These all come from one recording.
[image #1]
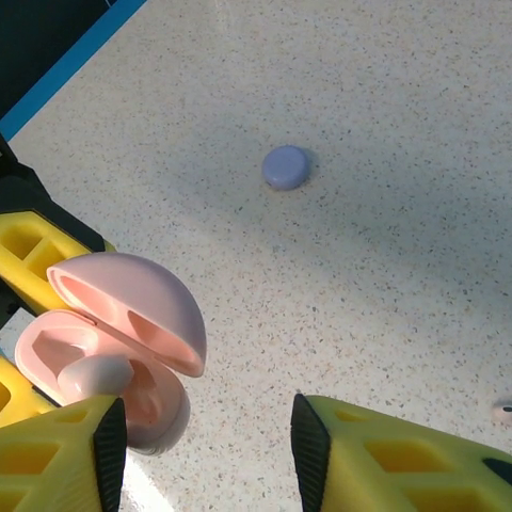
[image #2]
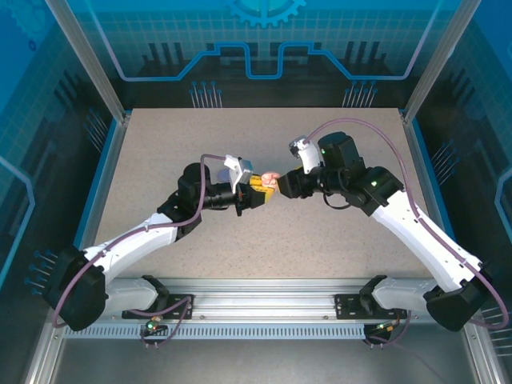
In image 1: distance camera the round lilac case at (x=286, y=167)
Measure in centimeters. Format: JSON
{"value_cm": 43.1}

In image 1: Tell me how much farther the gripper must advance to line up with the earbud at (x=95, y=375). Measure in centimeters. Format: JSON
{"value_cm": 0.6}

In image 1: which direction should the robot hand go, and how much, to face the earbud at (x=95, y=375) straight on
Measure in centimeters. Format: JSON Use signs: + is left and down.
{"left_cm": 2.6, "down_cm": -0.6}

